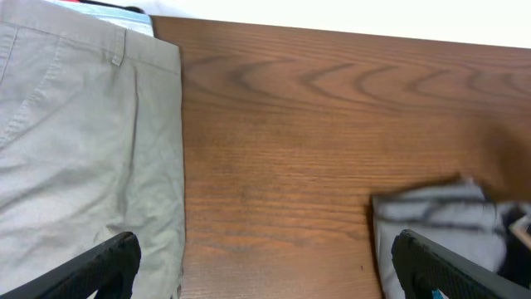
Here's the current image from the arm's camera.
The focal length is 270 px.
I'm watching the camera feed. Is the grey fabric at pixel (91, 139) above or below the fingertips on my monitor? Above
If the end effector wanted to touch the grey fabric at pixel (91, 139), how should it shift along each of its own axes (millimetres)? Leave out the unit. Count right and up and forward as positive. (-202, -52, 209)
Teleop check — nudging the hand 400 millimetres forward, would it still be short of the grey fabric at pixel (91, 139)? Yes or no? No
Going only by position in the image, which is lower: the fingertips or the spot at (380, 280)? The spot at (380, 280)
